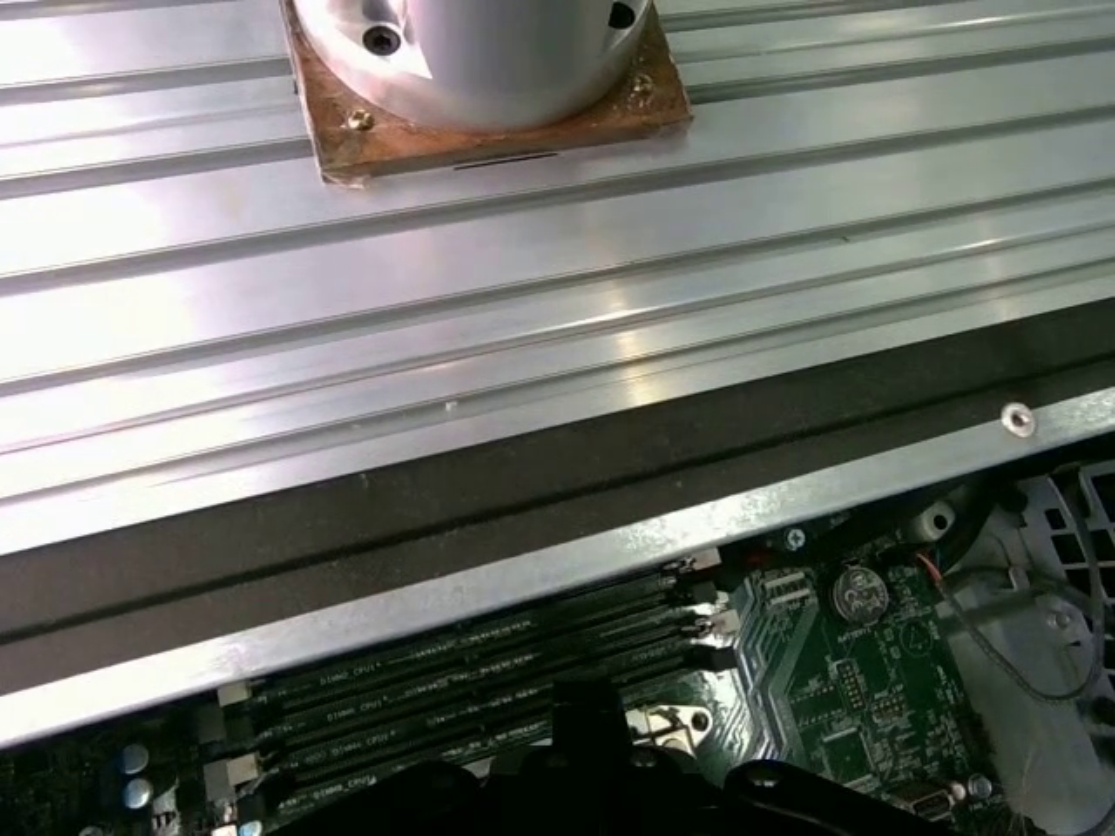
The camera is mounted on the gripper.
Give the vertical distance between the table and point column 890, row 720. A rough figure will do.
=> Roughly 3 centimeters
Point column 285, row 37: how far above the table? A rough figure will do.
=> Roughly 0 centimeters
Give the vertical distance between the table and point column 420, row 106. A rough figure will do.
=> Roughly 2 centimeters
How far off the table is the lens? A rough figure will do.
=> Roughly 26 centimeters
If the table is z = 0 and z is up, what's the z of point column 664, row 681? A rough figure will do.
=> Roughly 3 centimeters
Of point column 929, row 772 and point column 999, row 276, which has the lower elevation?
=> Point column 999, row 276
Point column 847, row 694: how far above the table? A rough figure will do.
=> Roughly 3 centimeters
